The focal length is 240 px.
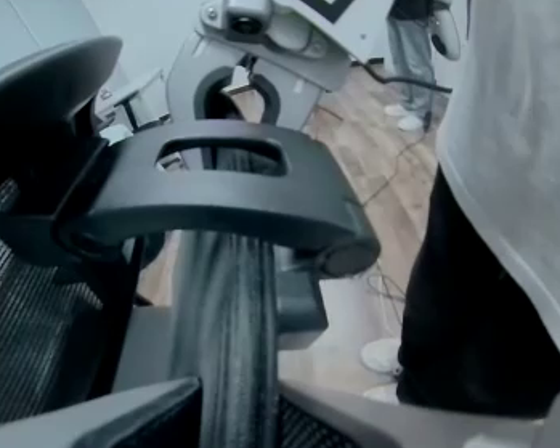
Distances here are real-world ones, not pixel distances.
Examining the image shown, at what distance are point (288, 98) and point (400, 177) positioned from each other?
1750mm

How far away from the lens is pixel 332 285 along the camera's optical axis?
4.030ft

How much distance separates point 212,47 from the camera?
13.2cm

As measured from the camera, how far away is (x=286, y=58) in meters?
0.142

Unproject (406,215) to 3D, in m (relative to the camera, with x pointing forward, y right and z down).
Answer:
(1.455, 0.755, -0.062)

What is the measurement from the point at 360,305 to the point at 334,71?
1146 millimetres

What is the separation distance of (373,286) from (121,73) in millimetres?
3805

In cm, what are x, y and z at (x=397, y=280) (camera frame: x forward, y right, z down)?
(119.2, 59.3, 26.1)

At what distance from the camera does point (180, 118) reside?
14.7 cm

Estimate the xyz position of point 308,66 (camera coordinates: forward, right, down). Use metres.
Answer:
(0.147, 0.022, -0.099)

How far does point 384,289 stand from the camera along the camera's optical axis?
3.833ft

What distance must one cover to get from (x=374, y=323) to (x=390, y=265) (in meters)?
0.329

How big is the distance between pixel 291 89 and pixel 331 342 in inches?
43.14

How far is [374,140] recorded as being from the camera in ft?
6.645

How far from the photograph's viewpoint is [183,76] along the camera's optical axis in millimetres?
137

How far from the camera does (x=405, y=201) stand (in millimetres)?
1533

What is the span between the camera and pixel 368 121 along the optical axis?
2.255m
